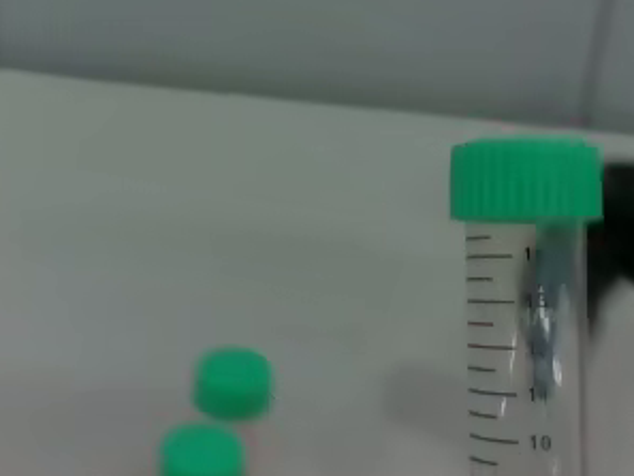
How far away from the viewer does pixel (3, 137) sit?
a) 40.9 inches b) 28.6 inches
b
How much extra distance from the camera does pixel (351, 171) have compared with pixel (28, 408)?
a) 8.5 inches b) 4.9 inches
a
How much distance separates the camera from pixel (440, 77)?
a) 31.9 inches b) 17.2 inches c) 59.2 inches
a
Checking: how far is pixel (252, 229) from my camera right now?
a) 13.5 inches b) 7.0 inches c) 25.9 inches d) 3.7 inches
c
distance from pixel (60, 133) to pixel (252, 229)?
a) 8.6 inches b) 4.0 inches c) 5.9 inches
c
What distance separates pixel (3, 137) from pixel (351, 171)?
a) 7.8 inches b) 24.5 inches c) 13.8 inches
a
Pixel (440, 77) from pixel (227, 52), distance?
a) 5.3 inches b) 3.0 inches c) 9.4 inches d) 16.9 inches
a
